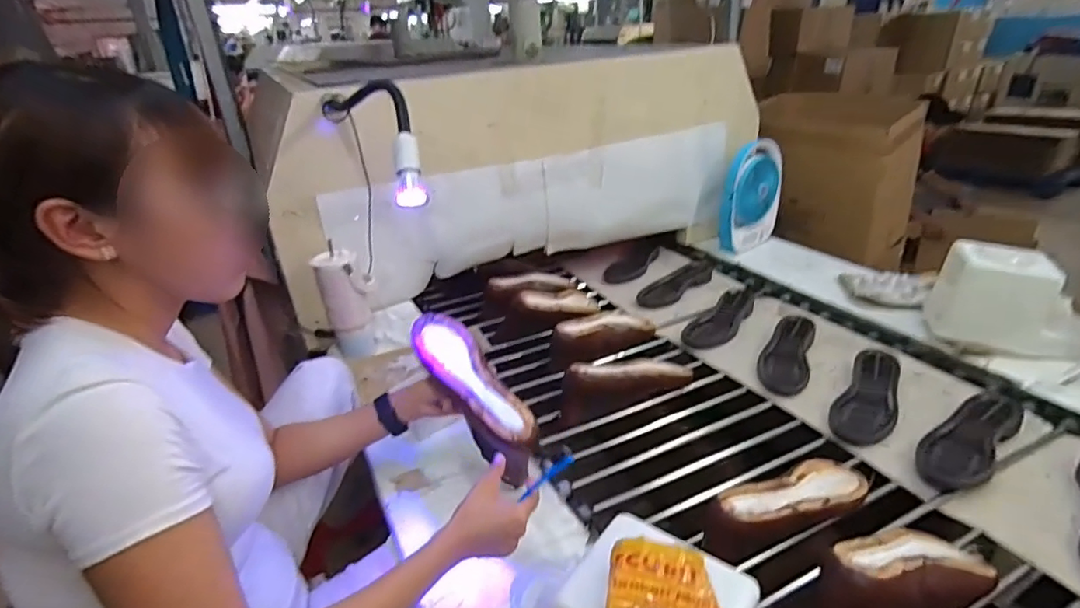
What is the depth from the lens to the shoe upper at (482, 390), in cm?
78.8
